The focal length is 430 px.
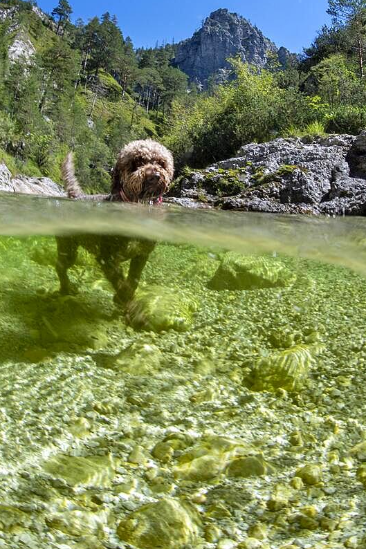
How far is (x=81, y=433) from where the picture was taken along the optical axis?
145 cm

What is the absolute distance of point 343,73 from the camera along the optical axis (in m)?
30.6

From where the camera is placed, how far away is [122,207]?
20.6ft

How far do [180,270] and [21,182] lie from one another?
29.0 m

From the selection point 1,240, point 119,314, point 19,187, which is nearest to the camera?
point 119,314

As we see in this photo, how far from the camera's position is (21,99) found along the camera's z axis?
5349 cm

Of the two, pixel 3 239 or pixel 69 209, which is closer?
pixel 3 239

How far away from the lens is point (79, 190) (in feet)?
23.7

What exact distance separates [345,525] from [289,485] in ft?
0.59

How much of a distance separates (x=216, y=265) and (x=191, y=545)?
232 cm

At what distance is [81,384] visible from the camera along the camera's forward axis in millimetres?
1748

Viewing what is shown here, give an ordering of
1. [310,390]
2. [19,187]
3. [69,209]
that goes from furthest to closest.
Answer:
[19,187]
[69,209]
[310,390]

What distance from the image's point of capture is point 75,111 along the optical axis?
65266mm

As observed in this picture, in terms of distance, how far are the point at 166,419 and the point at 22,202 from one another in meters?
9.23

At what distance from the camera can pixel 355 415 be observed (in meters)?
1.53

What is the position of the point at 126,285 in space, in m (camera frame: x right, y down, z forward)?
(-0.38, 0.07, 2.89)

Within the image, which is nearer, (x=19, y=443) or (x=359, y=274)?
(x=19, y=443)

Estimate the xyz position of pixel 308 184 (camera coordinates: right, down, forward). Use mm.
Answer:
(4284, -3096, 14614)

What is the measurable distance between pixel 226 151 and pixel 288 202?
1301 centimetres

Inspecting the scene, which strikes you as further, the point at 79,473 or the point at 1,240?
the point at 1,240

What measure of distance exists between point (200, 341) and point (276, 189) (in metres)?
13.3

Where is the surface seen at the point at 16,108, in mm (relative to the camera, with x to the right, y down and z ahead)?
(-20860, -20750, 53164)

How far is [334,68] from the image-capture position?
31.6 meters
